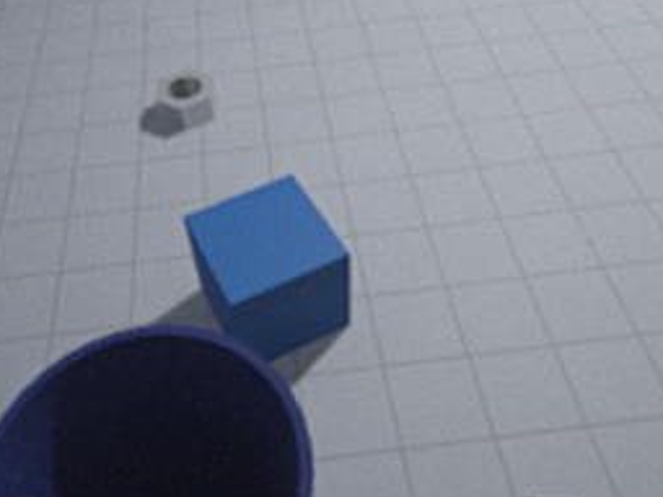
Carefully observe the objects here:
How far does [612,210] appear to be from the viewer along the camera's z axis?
1.159ft

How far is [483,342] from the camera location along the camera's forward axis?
307 millimetres

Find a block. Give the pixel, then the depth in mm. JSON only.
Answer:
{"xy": [270, 267], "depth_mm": 269}

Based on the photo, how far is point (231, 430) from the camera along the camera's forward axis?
0.21m

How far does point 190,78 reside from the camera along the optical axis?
0.40m

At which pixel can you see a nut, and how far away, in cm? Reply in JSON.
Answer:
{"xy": [185, 110], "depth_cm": 38.4}

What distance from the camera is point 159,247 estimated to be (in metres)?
0.34

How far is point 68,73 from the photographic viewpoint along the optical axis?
43.2cm

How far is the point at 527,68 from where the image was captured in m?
0.42

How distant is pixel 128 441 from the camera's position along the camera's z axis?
21.2cm
